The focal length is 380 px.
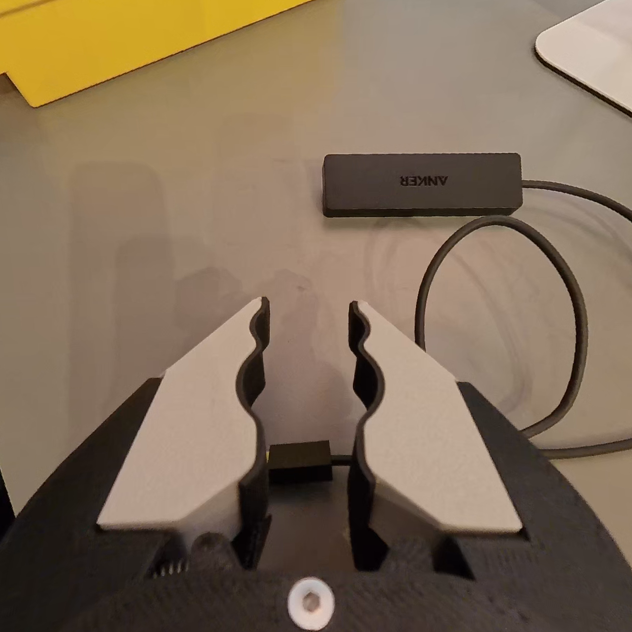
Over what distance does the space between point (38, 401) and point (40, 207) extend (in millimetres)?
117

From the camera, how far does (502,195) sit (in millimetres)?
214

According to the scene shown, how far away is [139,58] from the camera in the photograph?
276mm

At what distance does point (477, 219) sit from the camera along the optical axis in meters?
0.211

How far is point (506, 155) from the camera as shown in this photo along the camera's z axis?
0.720 ft

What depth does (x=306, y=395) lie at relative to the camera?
168 millimetres

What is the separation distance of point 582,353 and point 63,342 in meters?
0.239

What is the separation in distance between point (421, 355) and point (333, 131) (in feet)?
0.659

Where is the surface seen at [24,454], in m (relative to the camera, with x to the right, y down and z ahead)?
(-0.119, 0.057, 0.151)

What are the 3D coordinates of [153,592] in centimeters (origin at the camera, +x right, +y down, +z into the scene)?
(-2.1, 3.7, 4.8)

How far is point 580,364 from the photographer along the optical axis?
17.2 centimetres

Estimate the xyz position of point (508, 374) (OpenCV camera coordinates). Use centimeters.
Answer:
(8.8, 2.8, 17.5)

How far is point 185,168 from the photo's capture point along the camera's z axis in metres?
0.235

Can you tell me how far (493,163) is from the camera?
0.218 m

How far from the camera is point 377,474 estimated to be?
6.9cm
